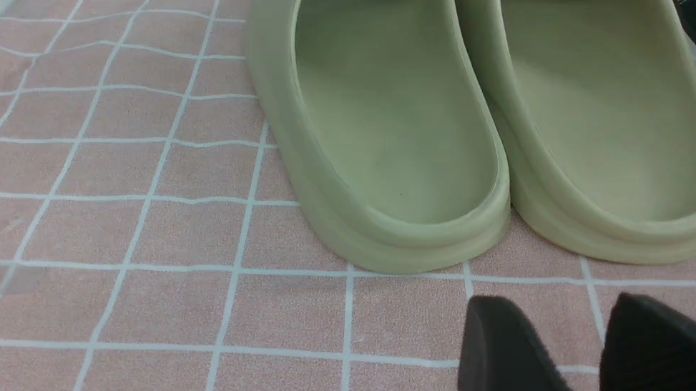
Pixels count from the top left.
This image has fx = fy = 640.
How far is the spot at <280, 143> located from the spot at <549, 229>, in millimeters?
125

What's the camera depth reading for the spot at <105, 154>, in millimeters?
320

farther from camera: the spot at <242, 132> or the spot at <549, 229>?
spot at <242, 132>

From the camera's viewpoint, is the spot at <140, 341> closer in than the spot at <117, 115>? (yes/no)
Yes

How long would a straight line from the spot at <242, 132> to the spot at <117, 115> be, in millimeters?
71

